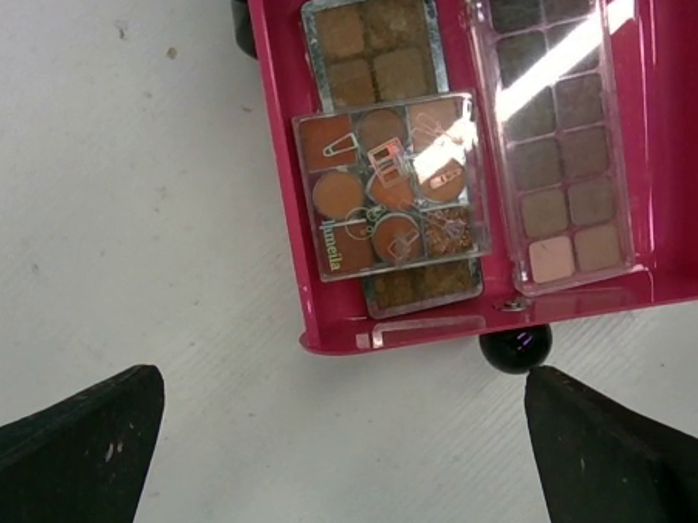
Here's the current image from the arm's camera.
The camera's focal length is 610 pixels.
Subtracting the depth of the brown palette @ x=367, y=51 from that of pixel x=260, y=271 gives 6.8 centimeters.
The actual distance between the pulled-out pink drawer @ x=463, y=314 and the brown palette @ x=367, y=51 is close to 11.0 centimeters.
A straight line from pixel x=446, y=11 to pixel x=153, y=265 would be 18.1 centimeters long.
